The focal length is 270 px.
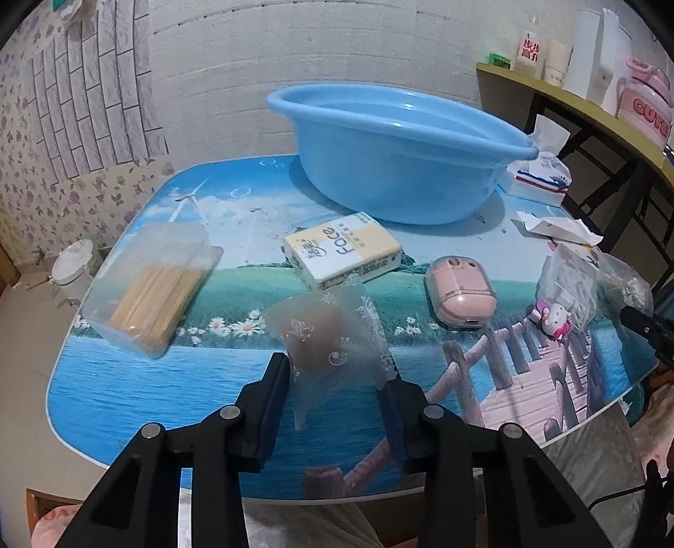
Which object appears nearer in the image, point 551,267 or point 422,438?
point 422,438

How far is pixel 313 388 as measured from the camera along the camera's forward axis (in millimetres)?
112

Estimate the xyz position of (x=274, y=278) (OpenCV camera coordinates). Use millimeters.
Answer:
(-40, 3, 175)

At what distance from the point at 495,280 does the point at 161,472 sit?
222mm

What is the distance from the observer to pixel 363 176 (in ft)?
0.604

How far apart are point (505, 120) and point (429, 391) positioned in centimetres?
87.9

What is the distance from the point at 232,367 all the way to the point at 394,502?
0.104m

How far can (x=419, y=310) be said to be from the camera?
16.1 cm

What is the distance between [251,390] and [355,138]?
14.9 cm

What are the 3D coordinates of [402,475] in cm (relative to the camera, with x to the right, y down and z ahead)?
(3.0, 8.8, 9.4)

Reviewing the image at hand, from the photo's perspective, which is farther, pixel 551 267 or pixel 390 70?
pixel 390 70

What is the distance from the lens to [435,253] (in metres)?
0.201

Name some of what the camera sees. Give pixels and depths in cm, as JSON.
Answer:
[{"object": "translucent patterned packet", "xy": [328, 340], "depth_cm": 11.1}]

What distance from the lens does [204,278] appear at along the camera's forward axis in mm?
172

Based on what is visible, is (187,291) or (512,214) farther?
(512,214)

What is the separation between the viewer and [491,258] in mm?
203

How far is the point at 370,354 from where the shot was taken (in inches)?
4.35

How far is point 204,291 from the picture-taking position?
164mm
